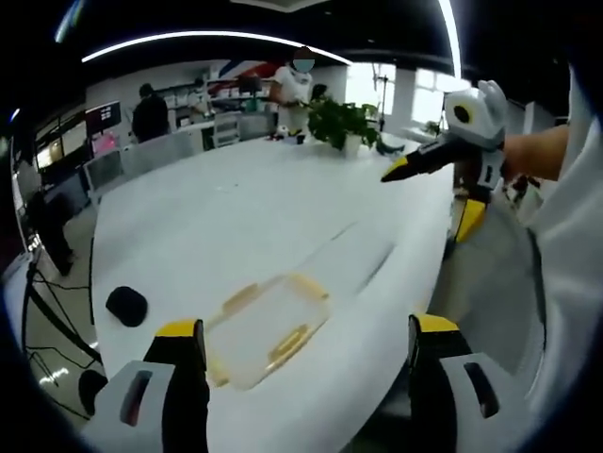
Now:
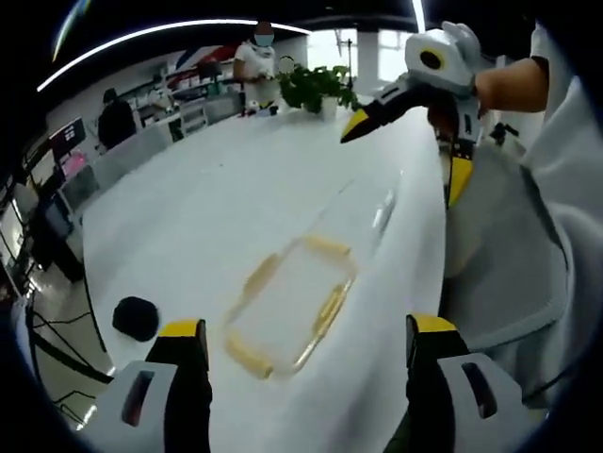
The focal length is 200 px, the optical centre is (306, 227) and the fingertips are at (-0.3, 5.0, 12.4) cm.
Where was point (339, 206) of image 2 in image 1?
[332, 250]
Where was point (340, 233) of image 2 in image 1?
[324, 277]
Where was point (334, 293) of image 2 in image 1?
[295, 332]
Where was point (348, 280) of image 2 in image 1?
[316, 323]
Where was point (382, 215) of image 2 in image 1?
[372, 266]
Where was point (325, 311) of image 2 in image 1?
[284, 345]
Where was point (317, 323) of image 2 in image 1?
[273, 353]
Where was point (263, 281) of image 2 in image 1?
[240, 305]
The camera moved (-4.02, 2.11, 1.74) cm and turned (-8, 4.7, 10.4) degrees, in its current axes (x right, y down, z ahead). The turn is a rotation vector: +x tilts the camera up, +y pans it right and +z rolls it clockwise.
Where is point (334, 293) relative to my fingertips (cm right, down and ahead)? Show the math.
Match in image 1: (295, 332)
Lens distortion: small
Corrected for the turn = (295, 332) rotated by (8, -4.7, -10.4) degrees = (295, 301)
Shift in x = 295 - 334 = -39 px
Pixels from centre = 295 - 306 = -11 px
Depth = (focal length × move right - pixels from centre × move ahead) / shift = (200 × (-4.02) - (-11) × 1.74) / (-39) = (-804 - (-19.14)) / (-39) = -784.86 / (-39) = 20.1 cm
Right of the camera ≈ 2.9 cm
Down from the camera ≈ 6.9 cm
Offset = (right, down, depth) - fingertips = (2.9, 6.9, 20.1) - (-0.3, 5.0, 12.4) = (3.2, 1.9, 7.7) cm
Is that point where the fingertips would close? no
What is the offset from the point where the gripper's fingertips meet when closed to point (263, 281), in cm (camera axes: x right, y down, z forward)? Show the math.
Match in image 1: (240, 305)
Lens distortion: too large to triangulate
Depth ≈ 25.5 cm
Right of the camera ≈ -5.8 cm
Down from the camera ≈ 7.1 cm
Offset = (right, down, depth) - fingertips = (-5.8, 7.1, 25.5) - (-0.3, 5.0, 12.4) = (-5.5, 2.1, 13.1) cm
Is that point where the fingertips would close? no
